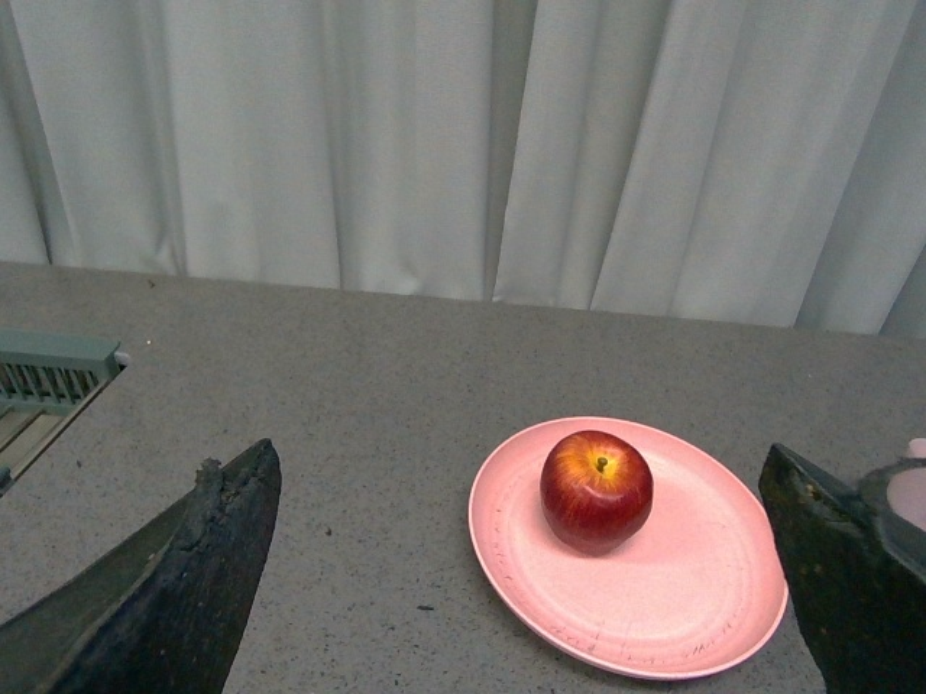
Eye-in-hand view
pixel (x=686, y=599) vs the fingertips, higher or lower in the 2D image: lower
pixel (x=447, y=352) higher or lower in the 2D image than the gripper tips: higher
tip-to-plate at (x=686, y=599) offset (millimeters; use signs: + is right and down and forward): [+145, +275, +179]
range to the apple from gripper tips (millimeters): 311
